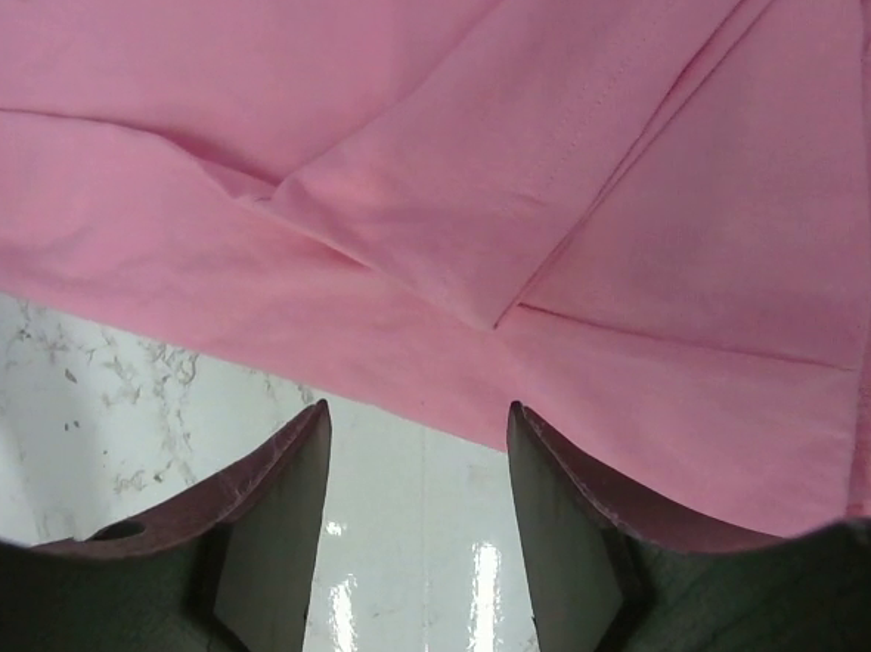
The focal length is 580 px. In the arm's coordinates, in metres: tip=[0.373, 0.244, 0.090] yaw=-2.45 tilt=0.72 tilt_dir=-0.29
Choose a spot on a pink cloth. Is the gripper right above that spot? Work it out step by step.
Pink cloth: pixel (600, 204)
Where the gripper would land: (510, 342)
Gap right in the image ≈ 0.029 m
Gap up in the image ≈ 0.050 m
Image right, in the arm's axes = (cos(yaw), sin(yaw)) = (cos(-2.45), sin(-2.45)) = (-0.770, -0.638)
Image up, in the arm's axes = (-sin(yaw), cos(yaw)) = (0.638, -0.770)
Move = gap right × image right + gap up × image up = 0.029 × (-0.770, -0.638) + 0.050 × (0.638, -0.770) = (0.010, -0.057) m
New position = tip + move = (0.373, 0.244) + (0.010, -0.057) = (0.383, 0.187) m
Distance to move = √(0.010² + (-0.057)²) = 0.058 m
Lined up (within 0.02 m)? 0.058 ≥ 0.02, so no
